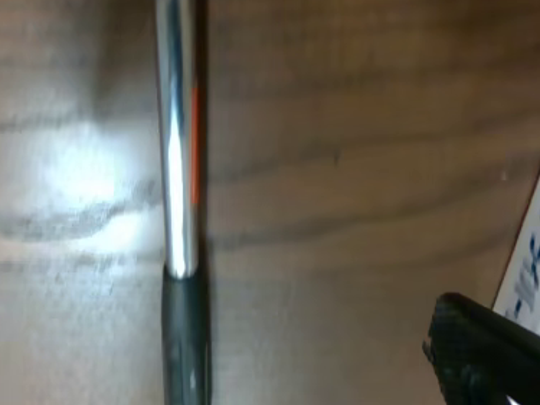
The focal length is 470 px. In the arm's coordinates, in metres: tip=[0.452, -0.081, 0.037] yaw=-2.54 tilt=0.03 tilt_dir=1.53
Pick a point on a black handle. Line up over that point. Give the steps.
Black handle: at (185, 299)
Going straight down, the gripper lands at: (204, 218)
Gap right in the picture ≈ -0.006 m
Gap up in the picture ≈ -0.028 m
Picture right, in the arm's axes = (cos(yaw), sin(yaw)) = (cos(-2.54), sin(-2.54)) = (-0.824, -0.566)
Picture up, in the arm's axes = (-sin(yaw), cos(yaw)) = (0.566, -0.824)
Move = gap right × picture right + gap up × picture up = -0.006 × (-0.824, -0.566) + (-0.028) × (0.566, -0.824) = (-0.011, 0.026) m
Target = tip + move = (0.452, -0.081) + (-0.011, 0.026) = (0.441, -0.055) m
Distance to move = √((-0.011)² + 0.026²) = 0.028 m
Already lined up (within 0.02 m)? 0.028 ≥ 0.02, so no
